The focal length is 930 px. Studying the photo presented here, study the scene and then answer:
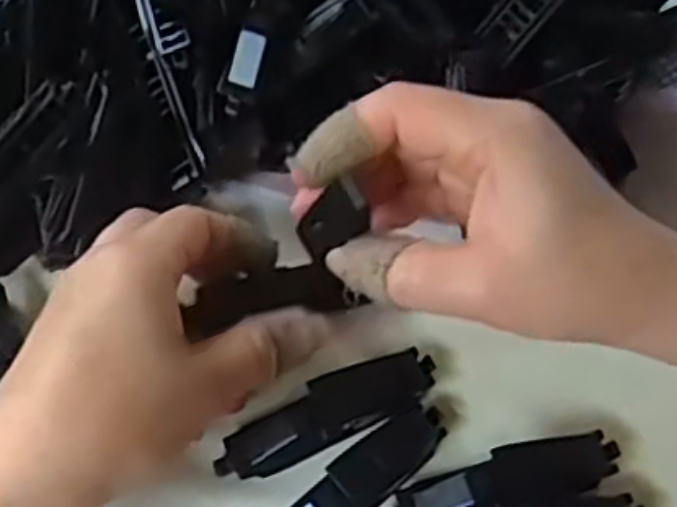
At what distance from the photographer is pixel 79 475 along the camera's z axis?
24.6cm

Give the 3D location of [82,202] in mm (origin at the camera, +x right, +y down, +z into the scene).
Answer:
(-91, -18, 331)

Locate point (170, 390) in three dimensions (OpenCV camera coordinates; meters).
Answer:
(-0.048, 0.039, 0.265)

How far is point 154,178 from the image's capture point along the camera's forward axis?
0.345m

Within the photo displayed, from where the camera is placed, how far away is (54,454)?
24.3 centimetres

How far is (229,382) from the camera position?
0.279m

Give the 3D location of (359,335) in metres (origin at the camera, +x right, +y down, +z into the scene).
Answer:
(0.008, 0.031, 0.345)

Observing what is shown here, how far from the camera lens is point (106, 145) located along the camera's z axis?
0.339m

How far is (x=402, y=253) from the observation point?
0.278 metres

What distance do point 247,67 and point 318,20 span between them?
37 millimetres

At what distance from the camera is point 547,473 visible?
31.3 centimetres

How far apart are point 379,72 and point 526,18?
62mm

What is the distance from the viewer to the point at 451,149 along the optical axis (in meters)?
0.276

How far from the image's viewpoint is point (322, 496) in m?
0.299
